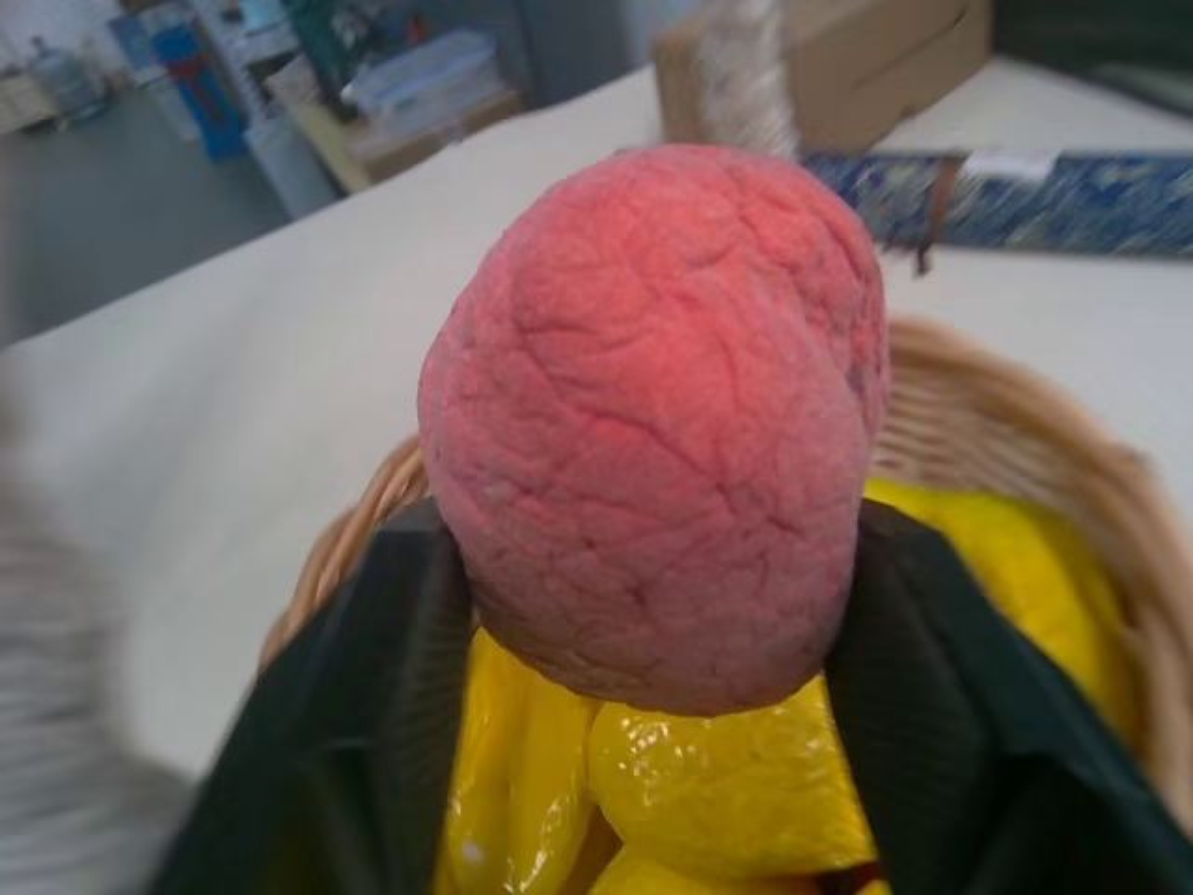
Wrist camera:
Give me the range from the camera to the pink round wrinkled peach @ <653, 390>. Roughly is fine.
Around 7 cm.
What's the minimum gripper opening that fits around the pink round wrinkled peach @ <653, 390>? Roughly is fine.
Around 5 cm.
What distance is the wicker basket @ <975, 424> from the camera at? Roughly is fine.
Around 21 cm.
